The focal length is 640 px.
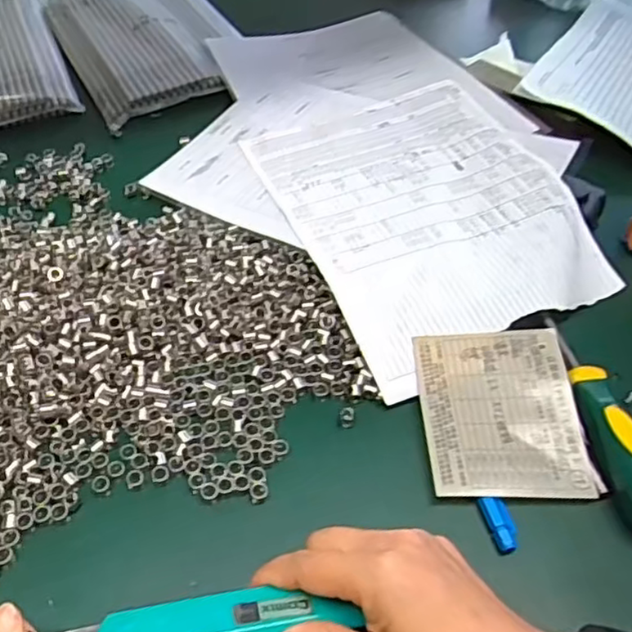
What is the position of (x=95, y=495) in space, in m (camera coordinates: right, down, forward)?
(-0.131, 0.107, 0.363)

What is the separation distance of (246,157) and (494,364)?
11.05 inches

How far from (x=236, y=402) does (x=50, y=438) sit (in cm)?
12.0

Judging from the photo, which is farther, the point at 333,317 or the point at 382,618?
the point at 333,317

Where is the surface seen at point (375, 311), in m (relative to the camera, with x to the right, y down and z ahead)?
(0.039, -0.003, 0.445)

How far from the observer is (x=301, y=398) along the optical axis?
41.7 cm

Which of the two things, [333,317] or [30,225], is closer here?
[333,317]

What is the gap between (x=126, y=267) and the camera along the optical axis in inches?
18.17

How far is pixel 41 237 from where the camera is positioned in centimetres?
49.0

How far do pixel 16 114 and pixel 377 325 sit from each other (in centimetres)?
43.7

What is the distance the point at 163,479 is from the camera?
0.37 m

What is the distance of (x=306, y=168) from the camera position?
55.1 cm

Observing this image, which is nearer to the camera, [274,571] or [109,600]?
[274,571]

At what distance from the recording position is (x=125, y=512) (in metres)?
0.36

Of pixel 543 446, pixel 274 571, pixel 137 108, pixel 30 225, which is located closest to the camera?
pixel 274 571

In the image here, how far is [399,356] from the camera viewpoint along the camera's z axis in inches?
16.89

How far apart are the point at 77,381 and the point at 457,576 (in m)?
0.26

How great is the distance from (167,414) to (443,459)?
170 mm

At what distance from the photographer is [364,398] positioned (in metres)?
0.42

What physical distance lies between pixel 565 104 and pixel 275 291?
33.7cm

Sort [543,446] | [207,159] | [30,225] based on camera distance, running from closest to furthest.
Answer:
1. [543,446]
2. [30,225]
3. [207,159]

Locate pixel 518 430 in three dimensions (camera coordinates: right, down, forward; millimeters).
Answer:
(120, 69, 401)

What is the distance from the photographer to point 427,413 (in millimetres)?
406
